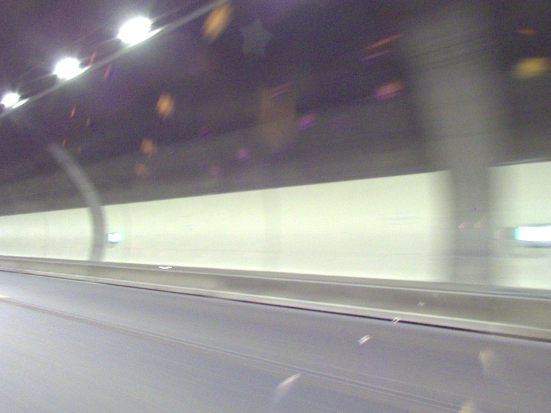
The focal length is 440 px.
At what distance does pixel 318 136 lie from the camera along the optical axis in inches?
546

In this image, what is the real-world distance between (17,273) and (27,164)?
11404mm

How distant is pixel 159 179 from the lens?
19.9 metres

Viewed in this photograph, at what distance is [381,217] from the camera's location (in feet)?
44.0

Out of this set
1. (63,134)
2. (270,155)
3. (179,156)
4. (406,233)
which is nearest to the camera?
(406,233)

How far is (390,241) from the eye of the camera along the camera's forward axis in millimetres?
13170

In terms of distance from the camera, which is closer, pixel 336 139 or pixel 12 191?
pixel 336 139

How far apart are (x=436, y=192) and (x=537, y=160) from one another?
2538 millimetres

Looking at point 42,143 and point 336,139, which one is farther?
point 42,143

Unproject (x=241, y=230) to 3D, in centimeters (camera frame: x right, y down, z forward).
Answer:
(-133, 92, 1726)

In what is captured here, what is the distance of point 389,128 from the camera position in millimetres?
12464

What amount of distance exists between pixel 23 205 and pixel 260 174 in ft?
73.3

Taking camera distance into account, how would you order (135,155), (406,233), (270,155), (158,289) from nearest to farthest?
(158,289) → (406,233) → (270,155) → (135,155)

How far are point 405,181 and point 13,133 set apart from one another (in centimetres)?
2061

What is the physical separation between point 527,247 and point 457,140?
3.10 meters

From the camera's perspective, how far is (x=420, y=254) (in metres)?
12.5

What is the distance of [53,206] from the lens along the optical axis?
90.9 feet

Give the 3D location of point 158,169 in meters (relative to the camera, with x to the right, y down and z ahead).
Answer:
(-5.16, -1.58, 19.50)

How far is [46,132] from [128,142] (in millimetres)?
5750

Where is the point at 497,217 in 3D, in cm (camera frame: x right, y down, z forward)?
(567, 29, 1133)

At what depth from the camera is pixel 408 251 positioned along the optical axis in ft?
41.8

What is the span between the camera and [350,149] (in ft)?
44.4

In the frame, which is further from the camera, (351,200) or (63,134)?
(63,134)
